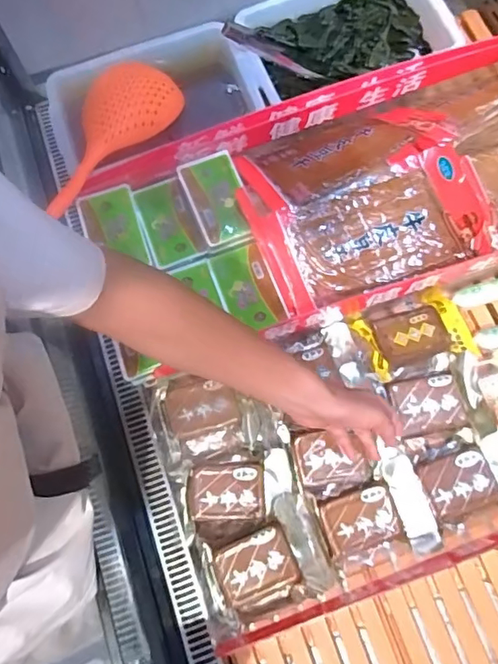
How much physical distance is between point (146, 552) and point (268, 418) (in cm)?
24.7

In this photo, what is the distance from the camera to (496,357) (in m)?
0.796

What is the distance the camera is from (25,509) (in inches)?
14.83

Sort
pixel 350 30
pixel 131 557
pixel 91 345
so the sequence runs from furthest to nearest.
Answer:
1. pixel 350 30
2. pixel 91 345
3. pixel 131 557

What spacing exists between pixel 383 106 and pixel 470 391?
0.499 metres

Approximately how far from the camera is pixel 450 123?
0.791 meters

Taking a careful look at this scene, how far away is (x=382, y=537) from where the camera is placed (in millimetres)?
712

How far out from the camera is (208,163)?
0.801 m

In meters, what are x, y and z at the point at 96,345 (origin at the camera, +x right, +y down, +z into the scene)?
(-0.233, 0.020, 0.783)

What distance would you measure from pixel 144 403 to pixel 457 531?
47.1cm

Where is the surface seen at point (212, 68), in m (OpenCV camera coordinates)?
(-0.065, -0.477, 0.908)

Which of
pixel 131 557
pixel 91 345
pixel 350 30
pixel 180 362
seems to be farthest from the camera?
pixel 350 30

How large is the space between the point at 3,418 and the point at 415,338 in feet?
1.962

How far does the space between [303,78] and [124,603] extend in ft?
2.794

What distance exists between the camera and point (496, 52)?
83.4cm

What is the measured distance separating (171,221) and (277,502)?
0.452 metres

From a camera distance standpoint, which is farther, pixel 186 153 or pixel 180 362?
pixel 186 153

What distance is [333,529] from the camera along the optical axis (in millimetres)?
713

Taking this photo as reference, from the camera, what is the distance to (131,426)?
2.496 ft

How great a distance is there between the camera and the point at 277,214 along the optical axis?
768mm

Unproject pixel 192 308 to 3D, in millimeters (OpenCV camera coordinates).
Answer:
(-51, -22, 462)

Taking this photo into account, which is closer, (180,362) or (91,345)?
(180,362)

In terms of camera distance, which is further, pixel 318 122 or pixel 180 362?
pixel 318 122
